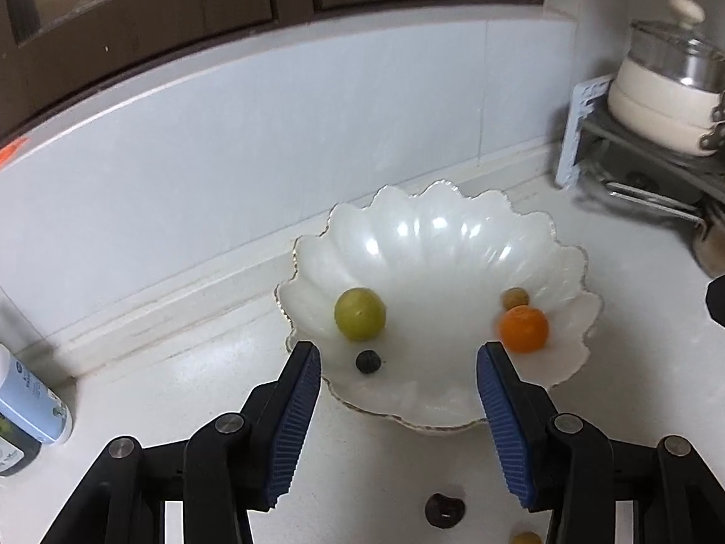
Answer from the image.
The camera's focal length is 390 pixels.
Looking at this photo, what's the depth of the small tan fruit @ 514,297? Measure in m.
0.362 meters

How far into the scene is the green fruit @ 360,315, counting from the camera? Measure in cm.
33.5 centimeters

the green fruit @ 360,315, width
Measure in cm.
4.7 centimeters

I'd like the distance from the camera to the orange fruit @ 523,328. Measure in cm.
31.8 centimeters

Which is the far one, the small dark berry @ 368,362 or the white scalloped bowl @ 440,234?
the white scalloped bowl

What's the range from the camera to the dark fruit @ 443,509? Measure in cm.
22.6 centimeters

